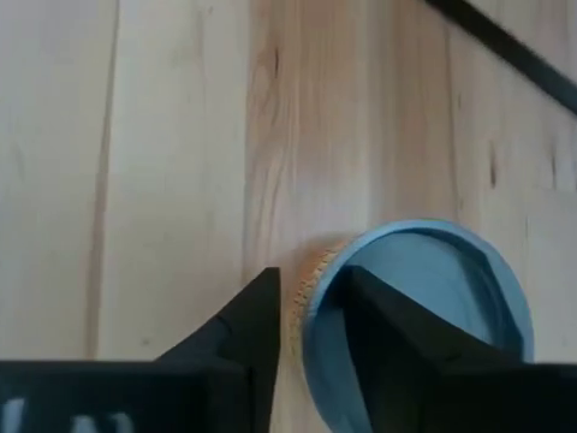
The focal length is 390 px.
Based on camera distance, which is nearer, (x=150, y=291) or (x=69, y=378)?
(x=69, y=378)

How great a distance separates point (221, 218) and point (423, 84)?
86 millimetres

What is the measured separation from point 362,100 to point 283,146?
0.033 meters

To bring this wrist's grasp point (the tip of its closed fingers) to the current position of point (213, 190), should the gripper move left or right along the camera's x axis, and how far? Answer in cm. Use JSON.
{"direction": "left", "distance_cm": 3.2}

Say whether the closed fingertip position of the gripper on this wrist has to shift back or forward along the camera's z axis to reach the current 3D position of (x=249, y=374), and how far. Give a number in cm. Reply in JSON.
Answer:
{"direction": "back", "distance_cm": 5.4}

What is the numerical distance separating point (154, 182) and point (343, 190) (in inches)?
2.44

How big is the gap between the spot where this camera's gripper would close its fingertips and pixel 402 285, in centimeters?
2.5

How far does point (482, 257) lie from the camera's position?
11.5 centimetres

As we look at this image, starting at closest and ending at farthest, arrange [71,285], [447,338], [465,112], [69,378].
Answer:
[69,378] < [447,338] < [71,285] < [465,112]

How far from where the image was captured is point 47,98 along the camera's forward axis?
0.398ft

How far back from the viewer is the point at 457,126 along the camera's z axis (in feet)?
0.467

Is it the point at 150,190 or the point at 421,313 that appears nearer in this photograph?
the point at 421,313

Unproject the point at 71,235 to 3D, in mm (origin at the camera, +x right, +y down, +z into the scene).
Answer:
(-68, 6, 120)

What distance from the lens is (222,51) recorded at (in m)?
0.131

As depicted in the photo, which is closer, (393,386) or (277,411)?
(393,386)

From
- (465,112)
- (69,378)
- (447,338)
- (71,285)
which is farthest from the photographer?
(465,112)

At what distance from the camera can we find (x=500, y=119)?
0.145 metres

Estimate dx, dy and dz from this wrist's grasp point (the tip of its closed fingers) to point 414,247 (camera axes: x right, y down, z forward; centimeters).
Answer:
(2.9, -1.1, 0.5)

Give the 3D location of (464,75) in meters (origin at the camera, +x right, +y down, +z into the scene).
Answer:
(0.064, -0.052, 0.144)

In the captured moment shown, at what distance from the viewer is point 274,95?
0.132 m

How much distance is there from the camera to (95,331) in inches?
4.67

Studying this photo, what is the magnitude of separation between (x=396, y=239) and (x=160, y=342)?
78mm

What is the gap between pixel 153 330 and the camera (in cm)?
12.1

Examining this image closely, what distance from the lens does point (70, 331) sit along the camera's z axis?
11.7 cm

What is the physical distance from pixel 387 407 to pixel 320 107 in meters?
0.094

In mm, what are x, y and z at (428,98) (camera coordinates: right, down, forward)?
(50, -42, 141)

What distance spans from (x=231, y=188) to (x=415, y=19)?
91mm
